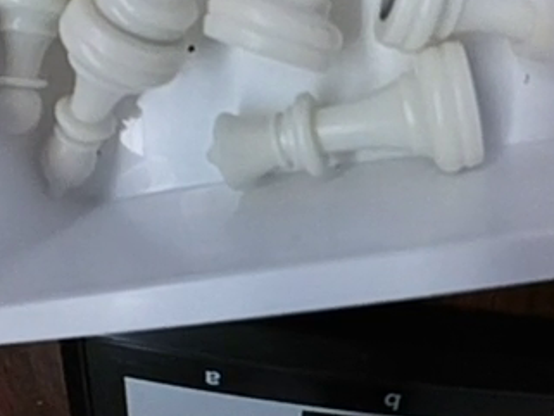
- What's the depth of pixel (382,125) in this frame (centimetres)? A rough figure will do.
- 8 cm
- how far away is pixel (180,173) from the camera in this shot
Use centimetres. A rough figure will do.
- 10 cm
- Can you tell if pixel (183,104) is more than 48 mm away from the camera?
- Yes
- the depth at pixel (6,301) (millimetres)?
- 70 mm
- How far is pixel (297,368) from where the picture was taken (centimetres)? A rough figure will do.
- 10 cm
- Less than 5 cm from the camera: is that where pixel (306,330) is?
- No
